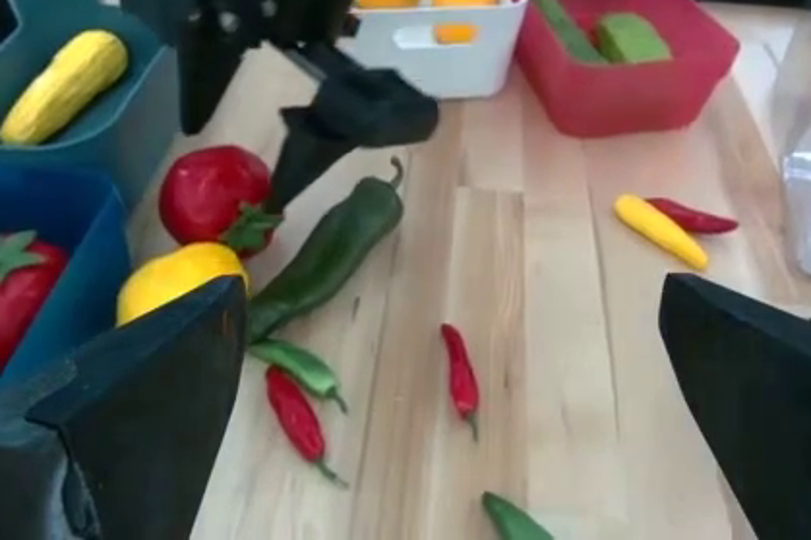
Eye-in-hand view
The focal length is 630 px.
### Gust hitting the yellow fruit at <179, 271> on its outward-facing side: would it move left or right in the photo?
right

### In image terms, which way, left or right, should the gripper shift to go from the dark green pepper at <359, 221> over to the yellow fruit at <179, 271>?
left

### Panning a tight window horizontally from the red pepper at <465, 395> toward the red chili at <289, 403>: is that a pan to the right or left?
left

